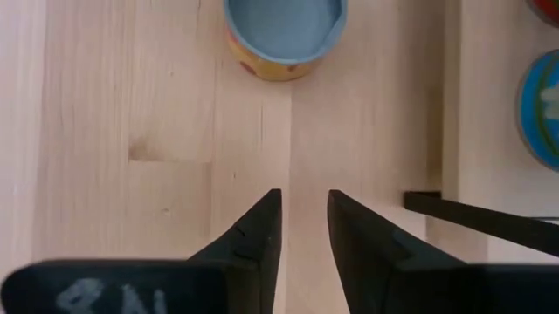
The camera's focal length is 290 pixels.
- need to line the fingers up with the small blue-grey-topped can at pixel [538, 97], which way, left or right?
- right
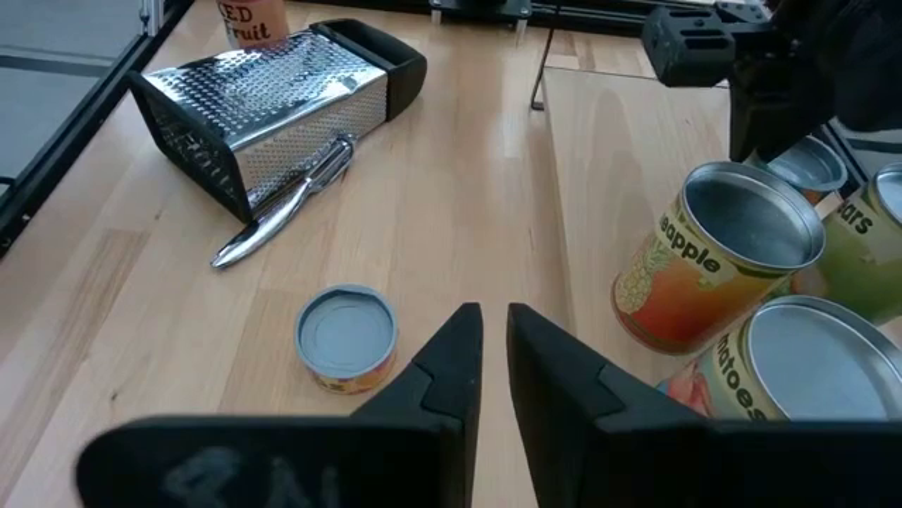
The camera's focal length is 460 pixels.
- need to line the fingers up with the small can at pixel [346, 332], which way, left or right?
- left
